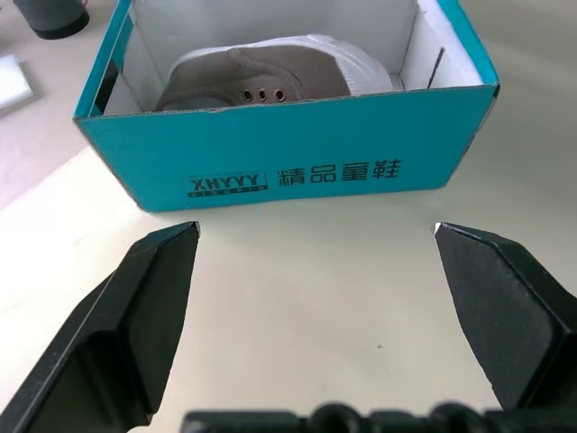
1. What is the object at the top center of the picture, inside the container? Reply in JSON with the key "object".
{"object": "shoe"}
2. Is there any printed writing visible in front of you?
Yes, there is printed writing in view.
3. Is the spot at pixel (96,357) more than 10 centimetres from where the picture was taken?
no
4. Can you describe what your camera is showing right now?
An open teal cardboard box with dark Chinese lettering on its front sits on a pale surface, and a brown and white shoe is partly visible inside it. My two black gripper fingers reach in from the lower left and lower right. A dark object and a white item are partly in view at the upper left.
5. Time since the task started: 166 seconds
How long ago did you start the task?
I started the task 166 seconds ago.
